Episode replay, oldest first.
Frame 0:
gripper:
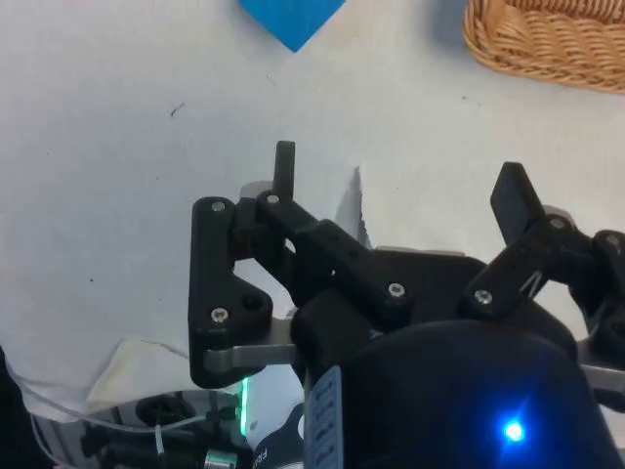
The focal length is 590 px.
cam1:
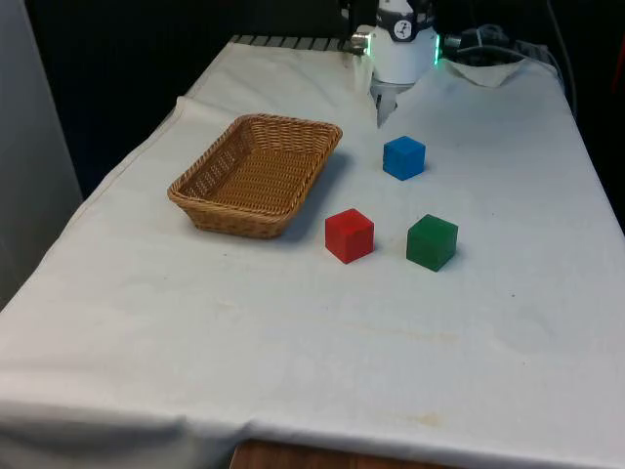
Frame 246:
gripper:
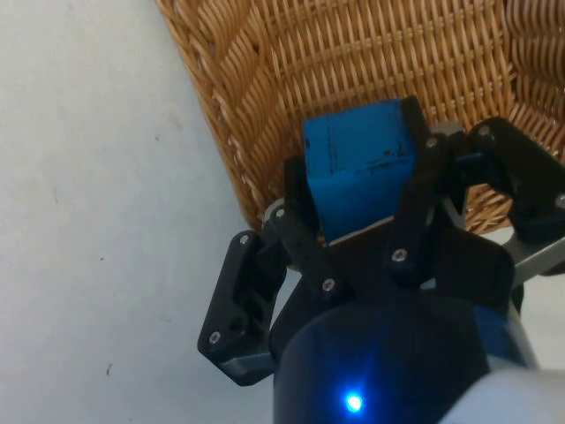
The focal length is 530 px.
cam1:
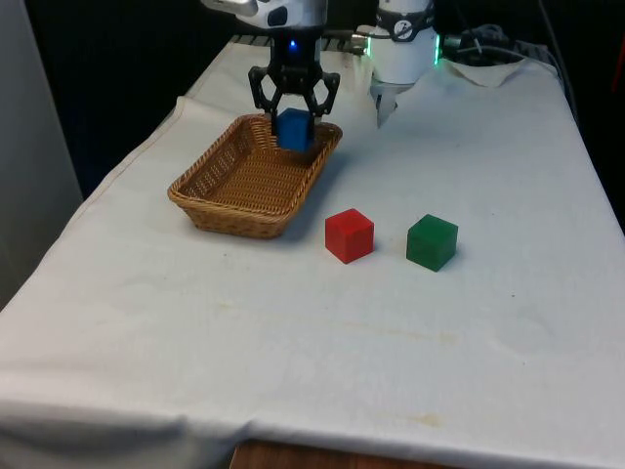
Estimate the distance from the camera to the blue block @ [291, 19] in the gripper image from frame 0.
Maybe 376 millimeters.
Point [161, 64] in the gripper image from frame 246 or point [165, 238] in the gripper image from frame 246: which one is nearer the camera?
Point [161, 64] in the gripper image from frame 246, I think.
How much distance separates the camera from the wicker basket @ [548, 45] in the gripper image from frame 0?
398 millimeters.
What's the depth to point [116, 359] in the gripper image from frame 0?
Around 656 millimeters.
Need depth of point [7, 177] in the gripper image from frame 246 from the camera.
It's about 347 millimeters away.
